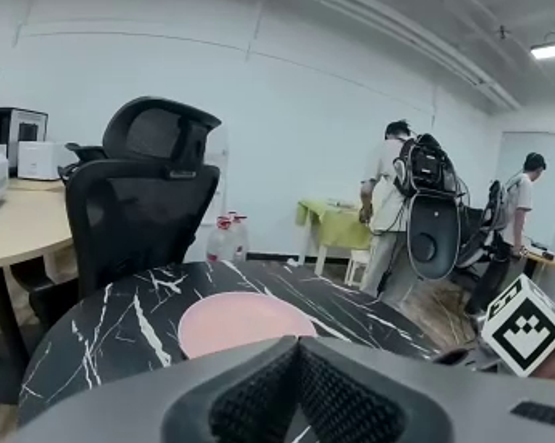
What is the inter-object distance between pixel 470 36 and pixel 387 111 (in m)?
1.80

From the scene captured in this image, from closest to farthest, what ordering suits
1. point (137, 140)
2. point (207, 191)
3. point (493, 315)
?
1. point (493, 315)
2. point (137, 140)
3. point (207, 191)

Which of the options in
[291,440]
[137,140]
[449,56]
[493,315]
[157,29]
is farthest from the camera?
[449,56]

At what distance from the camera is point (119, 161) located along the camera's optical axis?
465mm

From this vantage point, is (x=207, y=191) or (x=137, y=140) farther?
(x=207, y=191)

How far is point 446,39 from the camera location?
216.0 centimetres

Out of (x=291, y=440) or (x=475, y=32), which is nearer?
(x=291, y=440)

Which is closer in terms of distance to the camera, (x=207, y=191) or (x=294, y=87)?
(x=207, y=191)

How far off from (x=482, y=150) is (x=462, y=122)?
2.150ft

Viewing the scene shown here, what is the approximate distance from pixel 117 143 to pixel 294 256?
2.33m

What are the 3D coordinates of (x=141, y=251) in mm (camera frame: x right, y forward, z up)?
(-402, 669, -87)

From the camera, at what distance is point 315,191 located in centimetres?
256.8

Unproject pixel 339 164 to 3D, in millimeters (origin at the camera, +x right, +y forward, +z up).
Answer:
(672, 2557, 628)

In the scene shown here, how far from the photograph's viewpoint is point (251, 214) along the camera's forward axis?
2.45m

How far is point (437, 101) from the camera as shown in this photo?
2653 millimetres

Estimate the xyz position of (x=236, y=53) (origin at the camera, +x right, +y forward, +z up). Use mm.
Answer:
(-413, 2064, 1619)

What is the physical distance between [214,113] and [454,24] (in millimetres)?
3220

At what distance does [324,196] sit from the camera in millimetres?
2613

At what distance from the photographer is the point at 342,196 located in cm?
266.1

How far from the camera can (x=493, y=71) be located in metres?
2.40

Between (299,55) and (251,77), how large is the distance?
0.56m

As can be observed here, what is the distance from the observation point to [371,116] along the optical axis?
250.5 cm

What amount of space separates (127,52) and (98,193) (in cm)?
231.9
